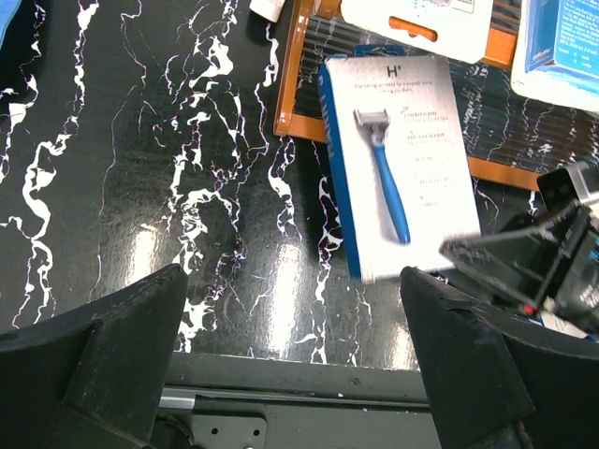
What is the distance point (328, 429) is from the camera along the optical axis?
37.6 centimetres

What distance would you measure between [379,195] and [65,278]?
288mm

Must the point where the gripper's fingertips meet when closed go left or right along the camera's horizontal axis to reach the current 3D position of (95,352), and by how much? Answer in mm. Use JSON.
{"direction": "left", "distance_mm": 43}

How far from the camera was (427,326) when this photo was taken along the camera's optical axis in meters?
0.12

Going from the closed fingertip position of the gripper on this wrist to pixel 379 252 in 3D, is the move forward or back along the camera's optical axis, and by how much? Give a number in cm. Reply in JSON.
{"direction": "forward", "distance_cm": 14.8}

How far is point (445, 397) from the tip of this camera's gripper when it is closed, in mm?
68

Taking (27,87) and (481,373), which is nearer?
(481,373)

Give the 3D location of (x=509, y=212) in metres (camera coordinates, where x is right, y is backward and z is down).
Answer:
(0.252, -0.438, -0.018)

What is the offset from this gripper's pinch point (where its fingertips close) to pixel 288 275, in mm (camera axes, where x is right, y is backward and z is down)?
(-11, -224, 29)

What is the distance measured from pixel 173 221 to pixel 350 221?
0.559 feet

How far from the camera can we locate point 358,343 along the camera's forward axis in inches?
15.30

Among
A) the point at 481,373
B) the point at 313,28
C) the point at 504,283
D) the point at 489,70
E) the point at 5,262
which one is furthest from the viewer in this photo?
the point at 489,70

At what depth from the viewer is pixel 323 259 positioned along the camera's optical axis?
0.38m

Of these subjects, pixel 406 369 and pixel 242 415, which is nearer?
pixel 242 415

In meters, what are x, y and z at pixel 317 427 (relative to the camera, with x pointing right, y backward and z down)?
(0.017, -0.373, 0.206)

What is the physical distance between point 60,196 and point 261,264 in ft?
0.64

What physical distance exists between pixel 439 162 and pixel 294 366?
0.24 metres

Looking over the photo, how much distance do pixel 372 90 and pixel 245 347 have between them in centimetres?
26.8

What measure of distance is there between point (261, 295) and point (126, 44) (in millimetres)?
275

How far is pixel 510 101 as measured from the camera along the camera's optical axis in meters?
0.44

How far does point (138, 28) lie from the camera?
348 mm

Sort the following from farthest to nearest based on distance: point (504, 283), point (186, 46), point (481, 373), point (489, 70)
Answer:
point (489, 70), point (186, 46), point (504, 283), point (481, 373)

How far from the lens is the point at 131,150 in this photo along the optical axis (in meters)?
0.34

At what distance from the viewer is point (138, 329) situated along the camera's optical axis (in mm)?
102

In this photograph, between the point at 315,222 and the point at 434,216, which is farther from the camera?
the point at 315,222

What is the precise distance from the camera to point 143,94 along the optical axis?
34.7 cm

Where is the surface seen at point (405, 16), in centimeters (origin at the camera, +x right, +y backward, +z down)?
(6.6, -22.8, -13.4)
